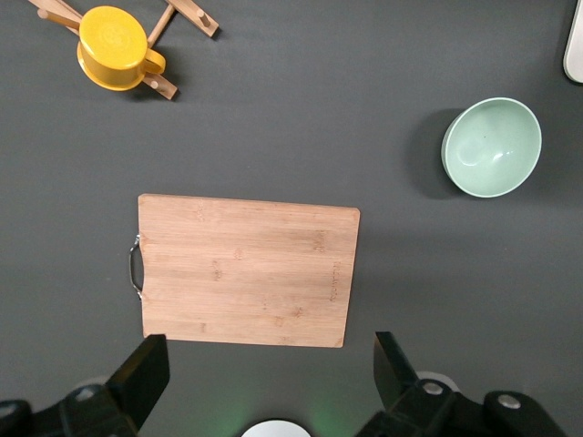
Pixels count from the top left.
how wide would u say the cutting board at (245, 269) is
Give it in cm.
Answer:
Around 32.6 cm, I'd say.
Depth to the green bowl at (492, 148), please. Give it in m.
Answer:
0.524 m.
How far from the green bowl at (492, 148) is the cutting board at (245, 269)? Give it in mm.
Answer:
Estimated: 417 mm.
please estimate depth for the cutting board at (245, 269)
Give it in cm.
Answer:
About 55.4 cm.
